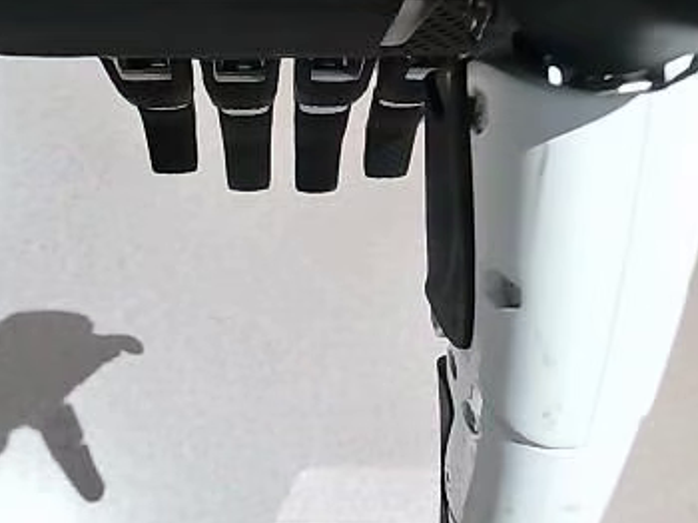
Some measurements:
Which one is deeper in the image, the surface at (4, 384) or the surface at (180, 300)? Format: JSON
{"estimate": "surface at (180, 300)"}
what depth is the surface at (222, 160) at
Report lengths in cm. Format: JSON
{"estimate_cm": 73.0}
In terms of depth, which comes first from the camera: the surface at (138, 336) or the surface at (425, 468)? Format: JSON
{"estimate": "surface at (138, 336)"}
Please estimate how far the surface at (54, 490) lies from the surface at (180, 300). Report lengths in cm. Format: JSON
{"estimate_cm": 20.6}
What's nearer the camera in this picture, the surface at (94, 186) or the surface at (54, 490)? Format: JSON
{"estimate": "surface at (54, 490)"}
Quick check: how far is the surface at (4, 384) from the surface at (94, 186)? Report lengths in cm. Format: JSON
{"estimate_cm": 21.3}
